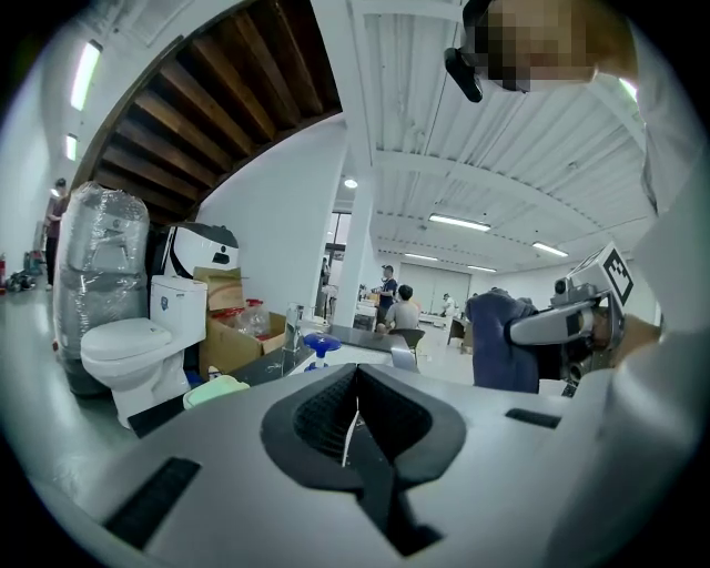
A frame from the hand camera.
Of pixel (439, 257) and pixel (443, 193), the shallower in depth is pixel (443, 193).
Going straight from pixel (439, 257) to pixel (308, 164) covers 14 ft.
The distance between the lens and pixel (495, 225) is 10 ft.
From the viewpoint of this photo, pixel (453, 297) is 15 ft away.
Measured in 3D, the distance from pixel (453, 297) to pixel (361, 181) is 13 ft.
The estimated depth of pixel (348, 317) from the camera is 7 ft.
